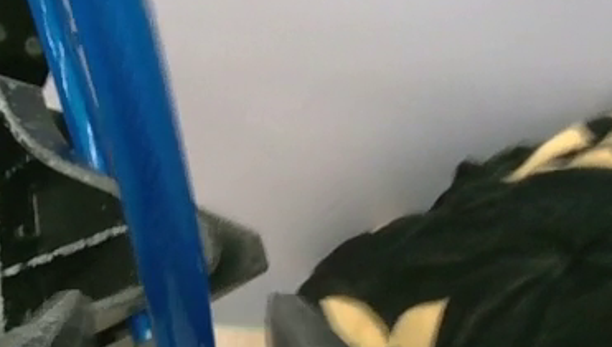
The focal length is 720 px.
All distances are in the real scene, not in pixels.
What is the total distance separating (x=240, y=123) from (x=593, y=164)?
281 mm

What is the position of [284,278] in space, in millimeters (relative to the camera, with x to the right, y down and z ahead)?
(-25, 110, 751)

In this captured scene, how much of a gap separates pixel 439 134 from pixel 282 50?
16.2 centimetres

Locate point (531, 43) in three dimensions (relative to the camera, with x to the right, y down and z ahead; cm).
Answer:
(17.6, -10.2, 60.3)

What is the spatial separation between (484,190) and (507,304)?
99 mm

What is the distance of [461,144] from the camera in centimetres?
65.9

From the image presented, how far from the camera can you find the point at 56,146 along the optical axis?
0.785ft

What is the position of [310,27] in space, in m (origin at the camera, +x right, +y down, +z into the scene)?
(0.002, -0.115, 0.579)

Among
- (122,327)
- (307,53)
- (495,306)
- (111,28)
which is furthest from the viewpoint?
(307,53)

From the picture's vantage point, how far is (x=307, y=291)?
68.5 centimetres

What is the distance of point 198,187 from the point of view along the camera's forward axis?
66.9 centimetres

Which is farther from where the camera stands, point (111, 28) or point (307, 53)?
point (307, 53)

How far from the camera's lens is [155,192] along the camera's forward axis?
117 millimetres

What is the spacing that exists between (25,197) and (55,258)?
0.100 feet

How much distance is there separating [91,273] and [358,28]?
41.2cm

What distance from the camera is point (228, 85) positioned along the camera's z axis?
0.605m

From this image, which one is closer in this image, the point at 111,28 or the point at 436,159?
the point at 111,28

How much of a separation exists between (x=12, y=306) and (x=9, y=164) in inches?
2.09

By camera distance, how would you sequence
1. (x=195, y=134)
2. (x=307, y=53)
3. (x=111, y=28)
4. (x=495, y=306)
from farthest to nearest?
(x=195, y=134), (x=307, y=53), (x=495, y=306), (x=111, y=28)

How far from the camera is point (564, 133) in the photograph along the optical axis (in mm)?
619

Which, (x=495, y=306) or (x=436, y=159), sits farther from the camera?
(x=436, y=159)

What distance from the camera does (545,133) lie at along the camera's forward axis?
658 millimetres

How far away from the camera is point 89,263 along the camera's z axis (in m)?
0.214
